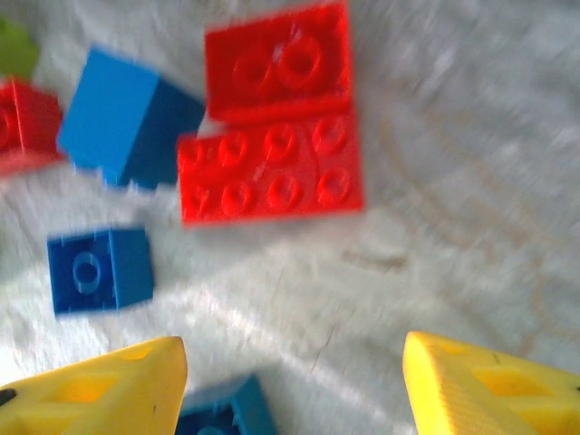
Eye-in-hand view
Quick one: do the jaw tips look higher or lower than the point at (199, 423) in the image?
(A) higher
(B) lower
A
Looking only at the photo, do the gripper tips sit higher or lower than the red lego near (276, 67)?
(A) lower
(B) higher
A
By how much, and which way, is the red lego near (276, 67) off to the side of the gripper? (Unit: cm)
Left by 0.5 cm.
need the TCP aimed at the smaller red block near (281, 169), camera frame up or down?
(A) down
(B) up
B
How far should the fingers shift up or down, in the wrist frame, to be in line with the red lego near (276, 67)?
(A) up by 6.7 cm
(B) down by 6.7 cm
A
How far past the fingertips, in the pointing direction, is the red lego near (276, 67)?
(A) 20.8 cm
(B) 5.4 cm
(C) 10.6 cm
B
